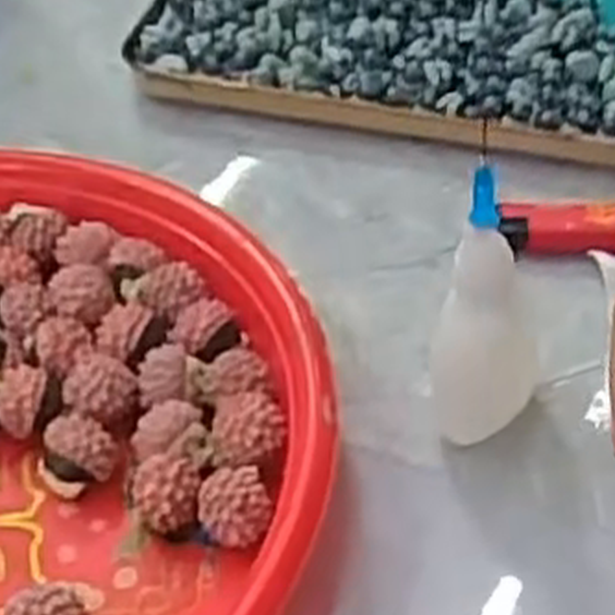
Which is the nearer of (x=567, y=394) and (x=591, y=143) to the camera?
(x=567, y=394)

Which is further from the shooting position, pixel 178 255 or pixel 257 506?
pixel 178 255

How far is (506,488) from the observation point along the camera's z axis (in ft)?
1.087

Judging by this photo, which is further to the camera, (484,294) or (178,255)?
(178,255)

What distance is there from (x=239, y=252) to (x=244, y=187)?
71 mm

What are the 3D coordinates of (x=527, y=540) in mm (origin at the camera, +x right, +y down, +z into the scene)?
(58, 62, 319)

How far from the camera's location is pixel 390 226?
16.50 inches

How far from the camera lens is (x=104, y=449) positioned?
340 mm

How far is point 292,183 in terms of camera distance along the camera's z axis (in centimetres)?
43.3

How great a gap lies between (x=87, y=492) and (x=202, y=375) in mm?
45

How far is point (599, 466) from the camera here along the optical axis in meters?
0.336

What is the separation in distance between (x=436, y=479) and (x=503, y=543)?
0.091 feet

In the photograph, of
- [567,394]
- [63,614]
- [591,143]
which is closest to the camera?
[63,614]

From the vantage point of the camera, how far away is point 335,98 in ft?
1.471

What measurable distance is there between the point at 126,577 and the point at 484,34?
0.849 ft

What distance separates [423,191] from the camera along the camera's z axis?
427mm

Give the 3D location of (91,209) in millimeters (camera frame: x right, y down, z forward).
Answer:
(-66, -29, 399)

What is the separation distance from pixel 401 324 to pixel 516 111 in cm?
10.4

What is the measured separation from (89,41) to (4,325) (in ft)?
0.612

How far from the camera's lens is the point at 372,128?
0.443 m

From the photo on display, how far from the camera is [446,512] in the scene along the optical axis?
0.328 m

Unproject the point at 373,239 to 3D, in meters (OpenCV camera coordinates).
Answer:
(0.023, -0.023, 0.415)

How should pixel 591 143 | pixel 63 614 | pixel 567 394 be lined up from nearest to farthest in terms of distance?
pixel 63 614 → pixel 567 394 → pixel 591 143
